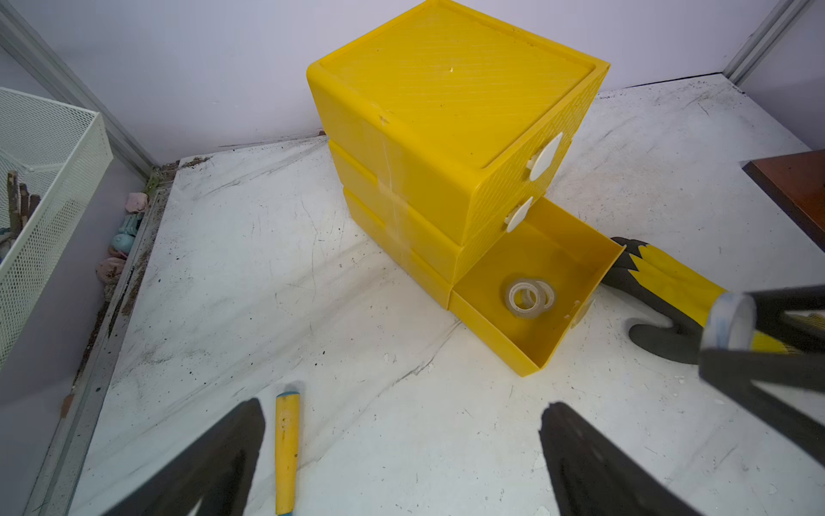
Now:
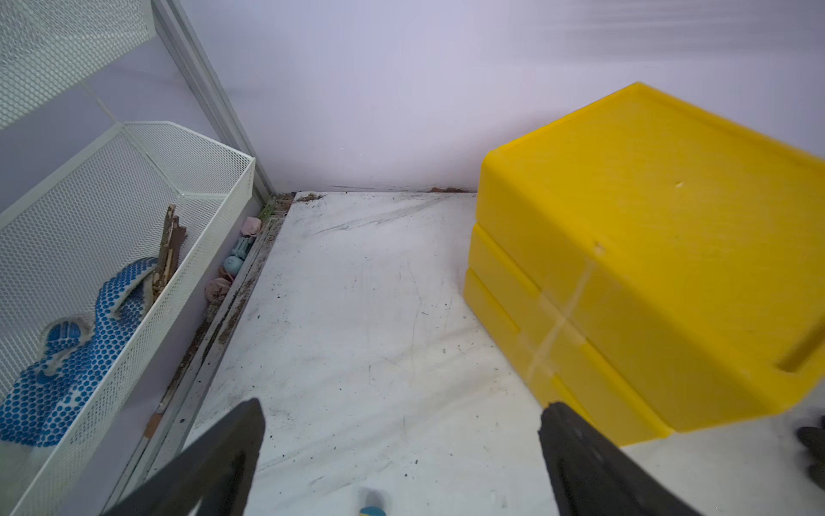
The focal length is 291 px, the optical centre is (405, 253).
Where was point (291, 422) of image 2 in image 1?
[208, 355]
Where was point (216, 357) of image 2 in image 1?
[122, 328]
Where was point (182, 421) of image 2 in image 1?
[98, 389]
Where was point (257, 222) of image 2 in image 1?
[142, 197]
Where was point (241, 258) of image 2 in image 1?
[132, 235]
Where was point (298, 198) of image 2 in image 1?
[182, 164]
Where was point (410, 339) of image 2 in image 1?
[310, 263]
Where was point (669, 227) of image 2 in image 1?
[435, 99]
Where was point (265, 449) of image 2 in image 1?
[186, 383]
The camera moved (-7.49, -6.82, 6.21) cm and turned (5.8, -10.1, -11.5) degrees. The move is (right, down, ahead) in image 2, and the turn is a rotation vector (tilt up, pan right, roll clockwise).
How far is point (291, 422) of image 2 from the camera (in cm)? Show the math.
Match in image 1: (208, 355)
Lens distortion: small, but non-square pixels can throw off triangulation
Depth by eye ≈ 33.9 cm
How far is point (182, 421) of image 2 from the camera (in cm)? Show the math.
Match in image 1: (98, 389)
Lens distortion: small, but non-square pixels can throw off triangulation
Depth by eye ≈ 36.5 cm
